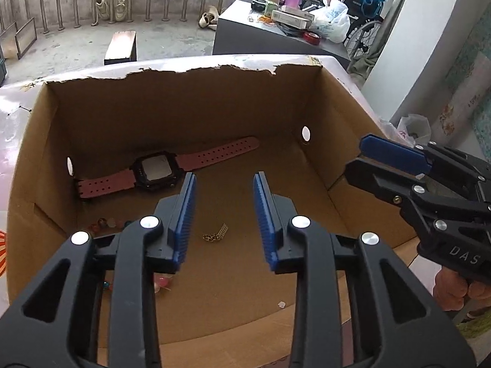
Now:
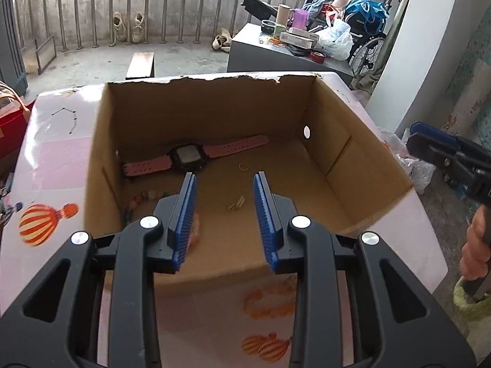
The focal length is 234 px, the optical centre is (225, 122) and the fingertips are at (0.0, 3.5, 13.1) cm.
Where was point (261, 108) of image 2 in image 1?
[251, 105]
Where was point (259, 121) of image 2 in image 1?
[247, 122]
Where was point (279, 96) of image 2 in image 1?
[274, 90]
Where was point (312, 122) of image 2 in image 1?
[313, 121]
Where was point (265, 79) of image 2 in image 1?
[257, 69]
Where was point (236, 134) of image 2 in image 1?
[219, 137]
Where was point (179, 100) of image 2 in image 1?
[145, 97]
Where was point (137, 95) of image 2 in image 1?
[88, 94]
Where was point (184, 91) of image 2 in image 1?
[150, 86]
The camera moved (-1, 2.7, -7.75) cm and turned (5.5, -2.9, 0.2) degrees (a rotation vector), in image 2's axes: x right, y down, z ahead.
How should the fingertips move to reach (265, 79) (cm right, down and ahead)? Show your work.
In image 1: (257, 69)
Lens distortion: small
Without the rotation = (257, 69) rotated by (-5.5, 2.9, -0.2) degrees = (268, 92)
Disparity in y = 92 - 79 = 13 px
Pixels from centre = 92 - 122 = -30 px
Depth = (focal length × move down - pixels from centre × move ahead) / disparity = (234 × 2.7 - (-30) × (-7.75)) / 13 = (631.8 - 232.5) / 13 = 399.3 / 13 = 30.7 cm
Right of the camera = (x - centre x) × depth / focal length = (265 - 225) × 30.7 / 234 = 5.2 cm
Down from the camera = (y - centre y) × depth / focal length = (79 - 122) × 30.7 / 234 = -5.6 cm
Offset = (right, down, depth) - fingertips = (5.2, -5.6, 30.7) - (0.0, 3.5, 13.1) = (5.2, -9.1, 17.6) cm
Between the fingers? no
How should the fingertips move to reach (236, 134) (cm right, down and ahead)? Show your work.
In image 1: (219, 137)
Lens distortion: small
Without the rotation = (219, 137) rotated by (-5.5, 2.9, -0.2) degrees = (231, 160)
Disparity in y = 160 - 134 = 26 px
Pixels from centre = 160 - 122 = 38 px
Depth = (focal length × move down - pixels from centre × move ahead) / disparity = (234 × 2.7 - 38 × (-7.75)) / 26 = (631.8 - (-294.5)) / 26 = 926.3 / 26 = 35.6 cm
Right of the camera = (x - centre x) × depth / focal length = (236 - 225) × 35.6 / 234 = 1.7 cm
Down from the camera = (y - centre y) × depth / focal length = (134 - 122) × 35.6 / 234 = 1.8 cm
Offset = (right, down, depth) - fingertips = (1.7, 1.8, 35.6) - (0.0, 3.5, 13.1) = (1.7, -1.7, 22.5) cm
Between the fingers? no
